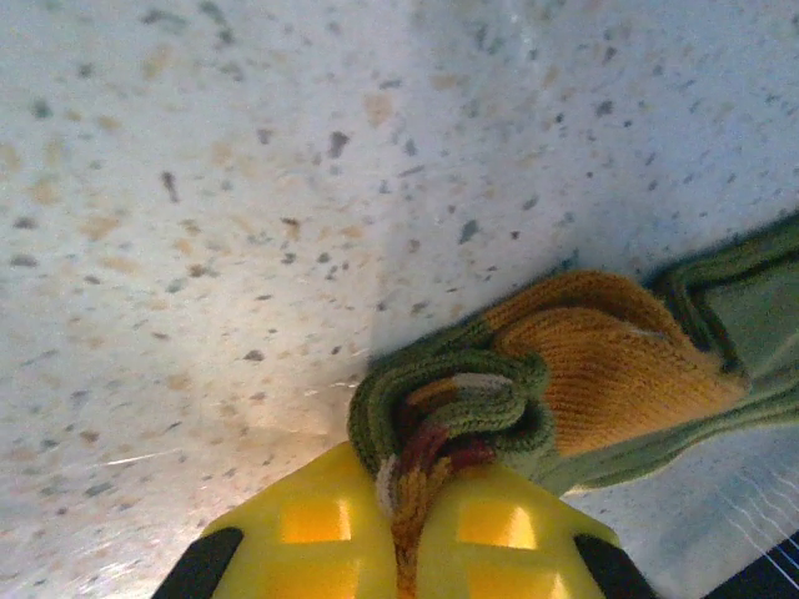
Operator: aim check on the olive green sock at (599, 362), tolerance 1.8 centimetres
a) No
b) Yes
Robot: a
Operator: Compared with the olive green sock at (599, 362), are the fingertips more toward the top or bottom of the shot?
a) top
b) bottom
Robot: b
